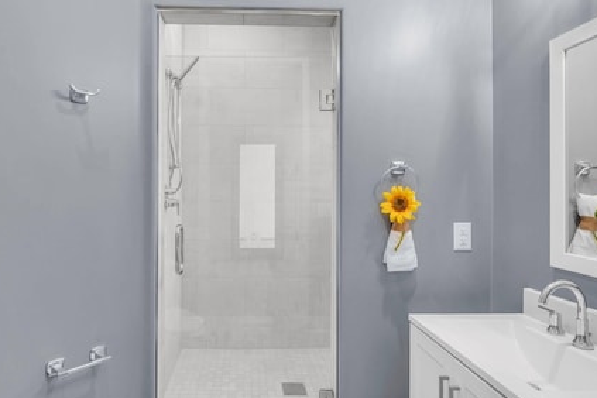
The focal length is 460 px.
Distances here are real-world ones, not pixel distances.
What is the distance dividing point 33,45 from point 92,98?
30cm

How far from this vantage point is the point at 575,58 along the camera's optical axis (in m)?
1.69

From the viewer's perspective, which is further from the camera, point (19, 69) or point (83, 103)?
point (83, 103)

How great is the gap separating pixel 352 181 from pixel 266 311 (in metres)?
0.77

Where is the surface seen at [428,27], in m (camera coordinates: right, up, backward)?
(0.59, 0.80, -2.18)

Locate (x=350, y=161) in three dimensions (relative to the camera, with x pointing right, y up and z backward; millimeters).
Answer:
(233, 173, -2142)

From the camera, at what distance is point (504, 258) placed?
7.08 ft

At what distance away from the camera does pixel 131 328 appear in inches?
76.0

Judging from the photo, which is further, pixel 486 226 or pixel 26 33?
pixel 486 226

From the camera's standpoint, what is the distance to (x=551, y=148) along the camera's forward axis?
1812 millimetres

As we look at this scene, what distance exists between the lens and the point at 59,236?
156cm

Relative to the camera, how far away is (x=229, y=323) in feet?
7.42

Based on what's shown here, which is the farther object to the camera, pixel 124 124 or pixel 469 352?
pixel 124 124

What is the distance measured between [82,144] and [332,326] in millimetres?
1377

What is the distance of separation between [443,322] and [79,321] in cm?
139

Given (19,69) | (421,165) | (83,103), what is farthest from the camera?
(421,165)

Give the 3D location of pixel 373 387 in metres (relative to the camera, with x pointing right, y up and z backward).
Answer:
(0.34, -0.86, -2.18)

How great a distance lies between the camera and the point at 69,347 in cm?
161

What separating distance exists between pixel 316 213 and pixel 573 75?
3.76ft

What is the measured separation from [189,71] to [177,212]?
68cm

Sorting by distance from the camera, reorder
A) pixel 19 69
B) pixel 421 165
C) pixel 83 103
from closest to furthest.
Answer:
pixel 19 69 → pixel 83 103 → pixel 421 165

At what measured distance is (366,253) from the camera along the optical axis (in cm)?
216

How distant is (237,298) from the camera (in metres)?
2.26
